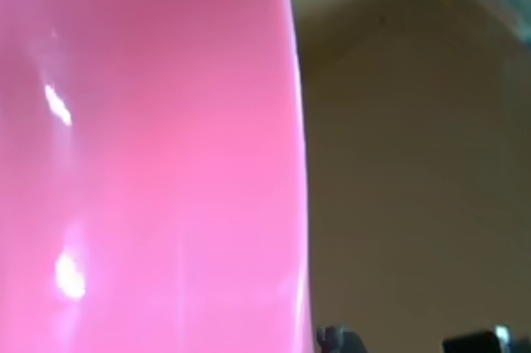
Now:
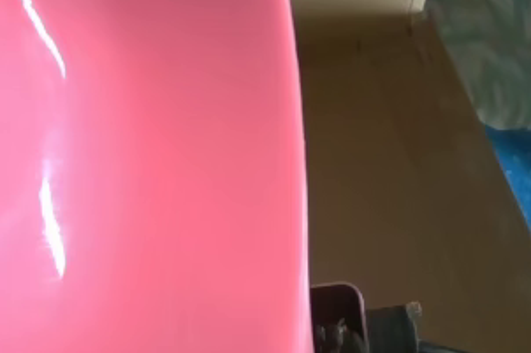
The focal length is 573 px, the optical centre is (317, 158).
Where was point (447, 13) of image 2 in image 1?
out of view
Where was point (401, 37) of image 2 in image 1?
out of view
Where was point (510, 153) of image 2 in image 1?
out of view
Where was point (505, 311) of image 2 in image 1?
out of view
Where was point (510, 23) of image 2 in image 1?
out of view
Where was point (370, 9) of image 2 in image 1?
out of view
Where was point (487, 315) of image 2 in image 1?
out of view
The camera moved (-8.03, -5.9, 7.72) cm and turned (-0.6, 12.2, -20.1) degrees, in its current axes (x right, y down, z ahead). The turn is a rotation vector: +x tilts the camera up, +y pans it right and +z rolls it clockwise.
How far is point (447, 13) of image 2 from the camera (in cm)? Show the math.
In image 1: out of view, so can't triangulate
Depth by eye ≈ 229.2 cm
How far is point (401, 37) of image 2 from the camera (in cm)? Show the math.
In image 1: out of view, so can't triangulate
Depth by eye ≈ 94.8 cm
